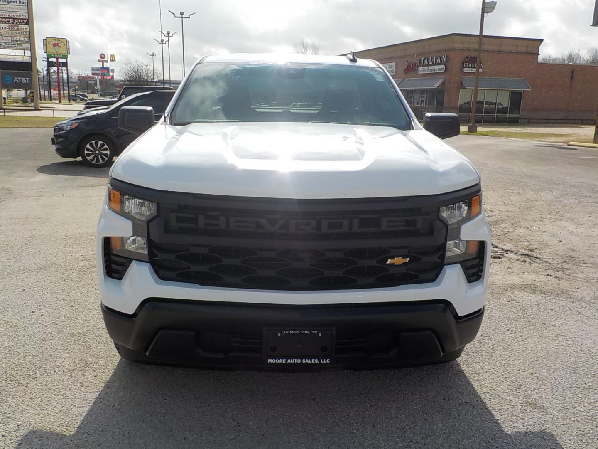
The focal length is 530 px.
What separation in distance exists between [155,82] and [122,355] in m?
74.6

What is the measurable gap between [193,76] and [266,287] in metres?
2.32

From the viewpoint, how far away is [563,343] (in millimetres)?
3502

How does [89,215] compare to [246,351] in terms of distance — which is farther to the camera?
[89,215]

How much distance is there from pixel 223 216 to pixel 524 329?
8.23ft

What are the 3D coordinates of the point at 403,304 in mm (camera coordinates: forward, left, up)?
(2375, -470, -359)

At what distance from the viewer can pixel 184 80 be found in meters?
3.96

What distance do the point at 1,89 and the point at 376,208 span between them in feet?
154

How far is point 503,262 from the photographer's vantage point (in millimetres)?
5184

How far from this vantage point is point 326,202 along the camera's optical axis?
7.51ft

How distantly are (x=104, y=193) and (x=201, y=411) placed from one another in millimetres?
6520

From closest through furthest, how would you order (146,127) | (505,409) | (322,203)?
(322,203)
(505,409)
(146,127)

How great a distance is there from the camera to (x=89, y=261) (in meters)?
5.01

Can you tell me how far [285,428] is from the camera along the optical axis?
255 cm

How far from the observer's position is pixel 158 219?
7.70 ft

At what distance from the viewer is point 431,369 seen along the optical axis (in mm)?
3127

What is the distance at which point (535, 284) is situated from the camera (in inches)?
182

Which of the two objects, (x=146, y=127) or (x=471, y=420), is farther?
(x=146, y=127)

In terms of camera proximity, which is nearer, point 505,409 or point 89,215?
point 505,409

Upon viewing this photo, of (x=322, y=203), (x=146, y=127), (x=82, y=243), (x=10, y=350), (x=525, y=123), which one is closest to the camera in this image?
(x=322, y=203)

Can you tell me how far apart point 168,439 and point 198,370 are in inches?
23.0

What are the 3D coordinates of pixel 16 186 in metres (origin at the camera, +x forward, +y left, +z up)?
(8.84, 4.74, 0.63)

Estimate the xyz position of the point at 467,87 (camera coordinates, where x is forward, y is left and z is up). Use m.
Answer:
(40.41, -12.93, 10.51)
